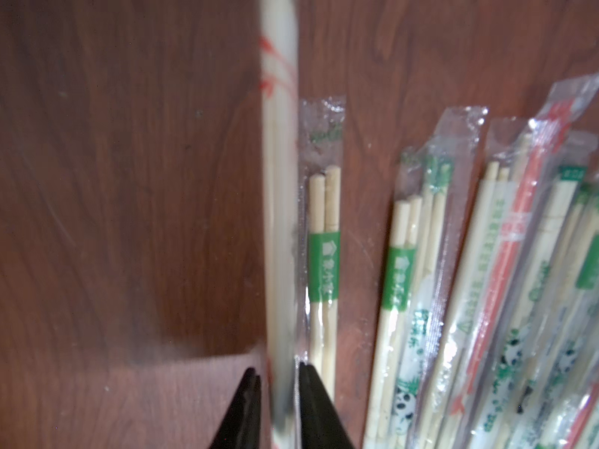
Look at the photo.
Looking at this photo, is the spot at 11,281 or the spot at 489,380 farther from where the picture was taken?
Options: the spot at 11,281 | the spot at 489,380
the spot at 489,380
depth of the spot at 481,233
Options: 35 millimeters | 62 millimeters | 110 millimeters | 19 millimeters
110 millimeters
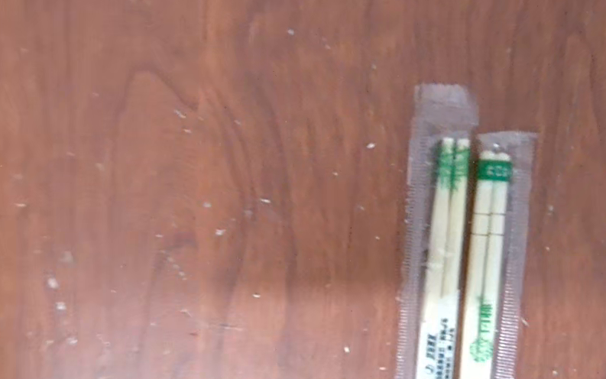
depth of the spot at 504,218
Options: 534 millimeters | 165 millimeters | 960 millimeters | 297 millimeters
165 millimeters
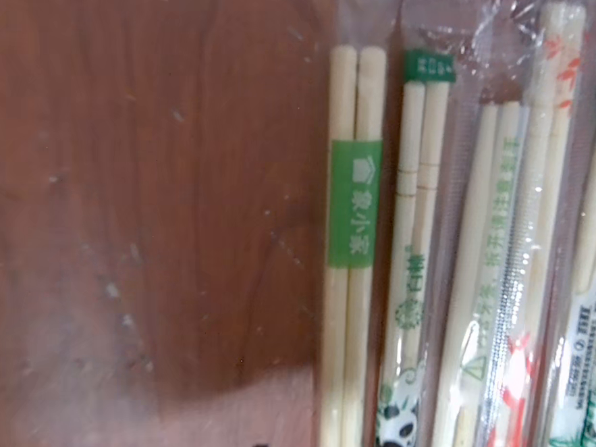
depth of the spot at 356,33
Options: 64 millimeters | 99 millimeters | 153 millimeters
99 millimeters
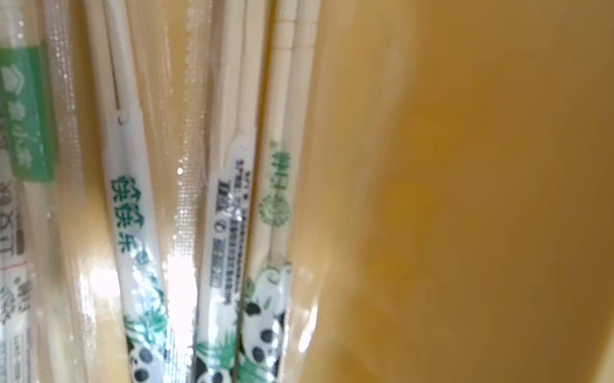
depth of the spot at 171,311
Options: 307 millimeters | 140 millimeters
140 millimeters
